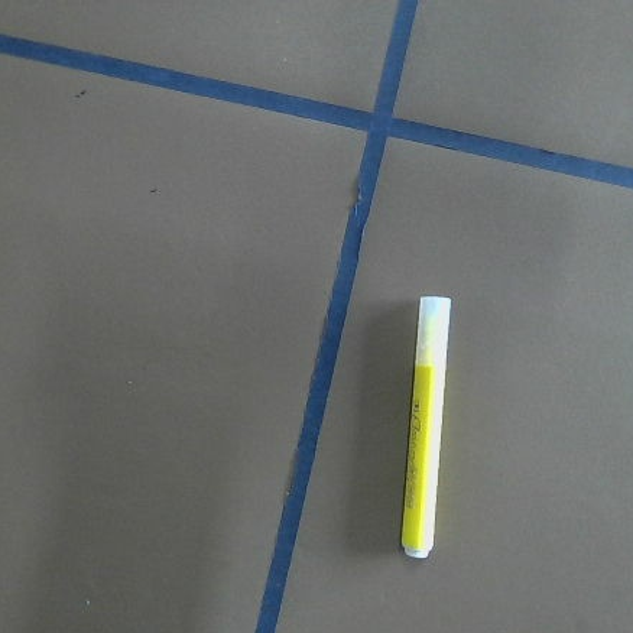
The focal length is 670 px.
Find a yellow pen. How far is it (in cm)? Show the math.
Position in the image: (435, 307)
Edge pixels: (416, 557), (435, 296)
Span in pixels = sqrt((435 - 416)**2 + (557 - 296)**2) = 262 px
Real span ~ 13.4 cm
Depth = focal length * real span / span in pixels = 670 * 13.4 / 262 = 34.3 cm
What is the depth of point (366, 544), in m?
0.353
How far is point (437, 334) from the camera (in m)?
0.346
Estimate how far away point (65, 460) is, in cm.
35.6
